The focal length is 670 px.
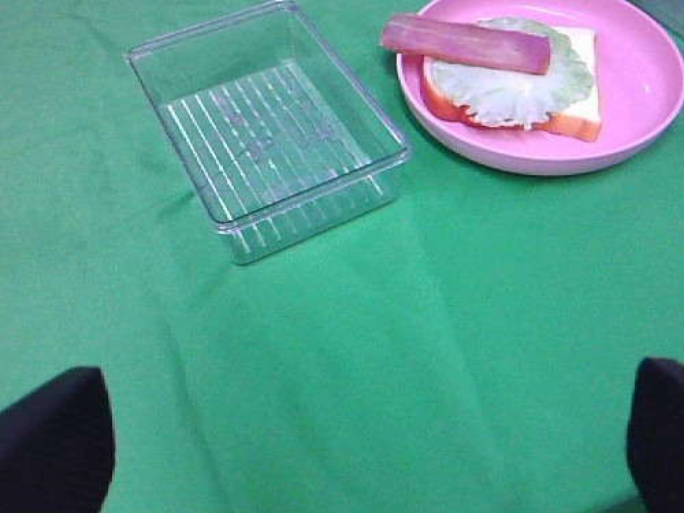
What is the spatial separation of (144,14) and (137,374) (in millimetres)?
350

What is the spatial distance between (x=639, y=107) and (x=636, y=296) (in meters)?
0.16

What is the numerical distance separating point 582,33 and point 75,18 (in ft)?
1.40

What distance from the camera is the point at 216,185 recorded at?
1.555ft

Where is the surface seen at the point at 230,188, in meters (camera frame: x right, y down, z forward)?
(-0.077, -0.048, 0.472)

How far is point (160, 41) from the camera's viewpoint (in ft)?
1.63

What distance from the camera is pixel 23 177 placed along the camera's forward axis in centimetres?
48.8

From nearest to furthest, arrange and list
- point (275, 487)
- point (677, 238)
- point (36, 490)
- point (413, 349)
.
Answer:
point (36, 490)
point (275, 487)
point (413, 349)
point (677, 238)

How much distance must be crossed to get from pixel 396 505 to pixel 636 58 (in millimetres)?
385

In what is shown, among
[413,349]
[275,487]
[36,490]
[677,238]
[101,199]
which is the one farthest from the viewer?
[101,199]

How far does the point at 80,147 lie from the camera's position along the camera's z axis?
50.3 cm

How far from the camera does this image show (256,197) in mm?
465

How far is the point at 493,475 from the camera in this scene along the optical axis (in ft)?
1.15

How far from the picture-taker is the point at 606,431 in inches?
14.20

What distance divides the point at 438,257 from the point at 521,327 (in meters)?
0.07

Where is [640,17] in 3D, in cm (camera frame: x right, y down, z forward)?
(23.3, -18.7, 51.5)

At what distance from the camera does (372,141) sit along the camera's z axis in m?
0.47

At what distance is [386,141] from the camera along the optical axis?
1.456 ft

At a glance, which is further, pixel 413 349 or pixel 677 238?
pixel 677 238

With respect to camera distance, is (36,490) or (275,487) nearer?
(36,490)

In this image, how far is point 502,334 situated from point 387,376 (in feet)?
0.24

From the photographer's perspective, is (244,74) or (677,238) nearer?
(677,238)

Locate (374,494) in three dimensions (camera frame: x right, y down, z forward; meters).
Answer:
(0.017, 0.121, 0.348)
